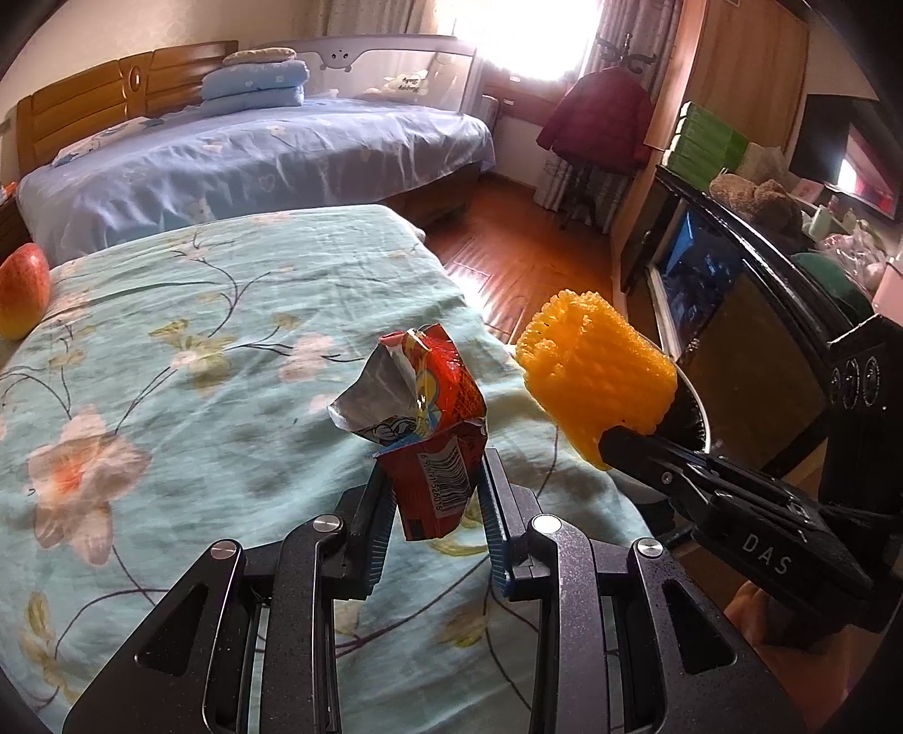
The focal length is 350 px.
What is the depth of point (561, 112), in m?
1.56
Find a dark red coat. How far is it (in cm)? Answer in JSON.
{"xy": [600, 123], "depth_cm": 145.9}
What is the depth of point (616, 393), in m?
0.14
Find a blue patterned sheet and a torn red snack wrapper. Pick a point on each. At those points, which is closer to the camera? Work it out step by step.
Blue patterned sheet: pixel (164, 422), depth ≈ 15.1 cm
Torn red snack wrapper: pixel (415, 401), depth ≈ 10.1 cm
Compare the depths: 10.1 < 15.1
Closer to the camera: torn red snack wrapper
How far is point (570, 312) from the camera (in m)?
0.15
